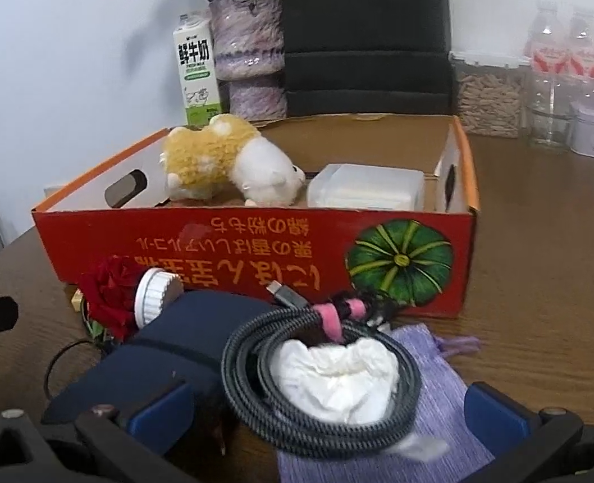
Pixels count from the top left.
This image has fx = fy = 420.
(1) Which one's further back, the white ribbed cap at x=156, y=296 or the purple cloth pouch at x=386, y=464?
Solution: the white ribbed cap
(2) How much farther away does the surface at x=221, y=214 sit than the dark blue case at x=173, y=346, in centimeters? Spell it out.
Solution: five centimetres
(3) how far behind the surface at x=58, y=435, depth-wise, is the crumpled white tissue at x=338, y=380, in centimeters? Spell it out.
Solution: ten centimetres
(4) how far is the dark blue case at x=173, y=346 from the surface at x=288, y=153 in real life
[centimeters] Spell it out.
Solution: thirty-one centimetres
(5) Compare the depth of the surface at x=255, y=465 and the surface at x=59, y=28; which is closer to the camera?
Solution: the surface at x=255, y=465
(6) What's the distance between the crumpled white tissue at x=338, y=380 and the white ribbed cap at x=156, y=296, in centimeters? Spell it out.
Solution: thirteen centimetres
